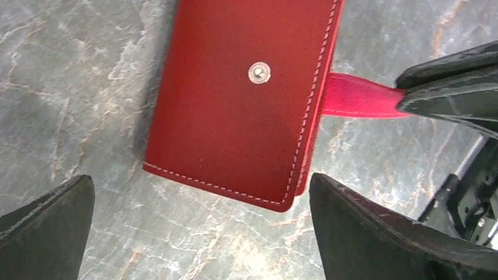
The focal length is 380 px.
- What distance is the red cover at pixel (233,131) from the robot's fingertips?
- about 0.026 m
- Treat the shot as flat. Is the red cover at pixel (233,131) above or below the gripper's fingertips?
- above
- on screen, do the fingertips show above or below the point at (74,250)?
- above
